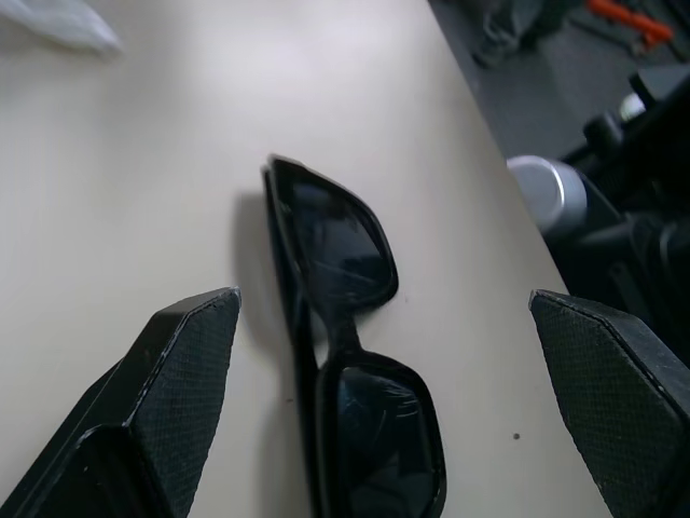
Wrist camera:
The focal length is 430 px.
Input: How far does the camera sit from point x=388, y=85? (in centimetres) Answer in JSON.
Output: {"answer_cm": 22.9}
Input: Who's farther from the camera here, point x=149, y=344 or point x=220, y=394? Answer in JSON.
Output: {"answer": "point x=220, y=394"}
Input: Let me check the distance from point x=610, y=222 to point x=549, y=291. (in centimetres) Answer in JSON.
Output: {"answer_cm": 32.5}
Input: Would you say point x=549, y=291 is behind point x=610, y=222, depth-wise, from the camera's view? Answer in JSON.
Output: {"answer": false}
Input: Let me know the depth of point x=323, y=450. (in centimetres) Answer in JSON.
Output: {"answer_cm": 12.4}
